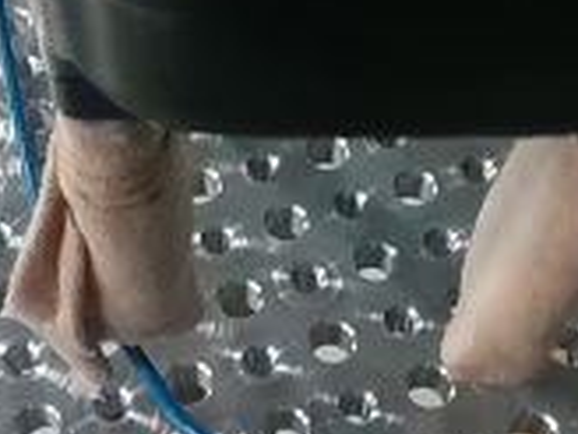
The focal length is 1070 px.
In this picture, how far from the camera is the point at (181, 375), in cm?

20.0 cm.

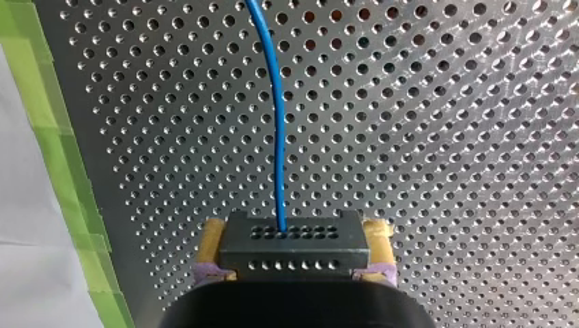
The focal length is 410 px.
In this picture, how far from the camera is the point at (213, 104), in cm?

35.0 cm.

